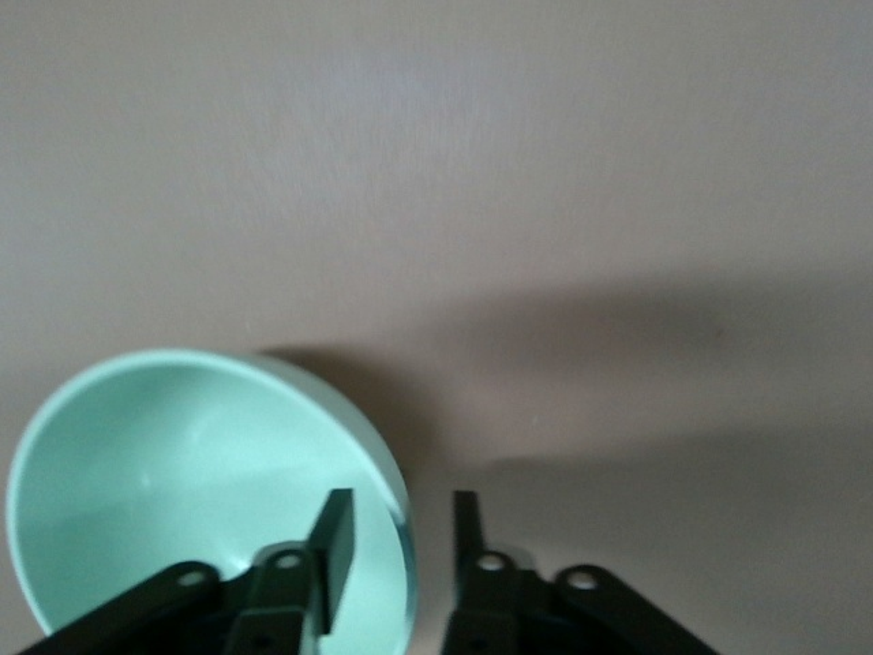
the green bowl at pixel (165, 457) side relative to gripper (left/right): Left
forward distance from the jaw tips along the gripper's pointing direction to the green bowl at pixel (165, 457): 0.047 metres
